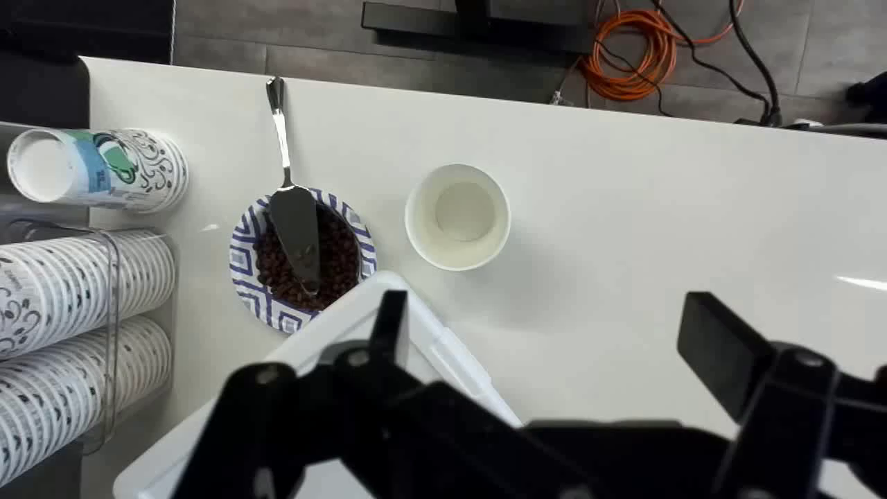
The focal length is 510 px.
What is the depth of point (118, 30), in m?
1.218
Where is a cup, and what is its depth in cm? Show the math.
Pixel: (106, 168)
Opposite edges: (94, 206), (101, 130)
Apparent size = √((101 − 94)² + (206 − 130)²) = 76 px
Real size ≈ 6.7 cm
Depth = focal length × real size ÷ apparent size = 510 × 6.7 ÷ 76 = 45.0 cm
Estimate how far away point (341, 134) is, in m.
0.524
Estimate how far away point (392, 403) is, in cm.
9.3
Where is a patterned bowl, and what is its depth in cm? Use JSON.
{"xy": [275, 312], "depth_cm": 52.4}
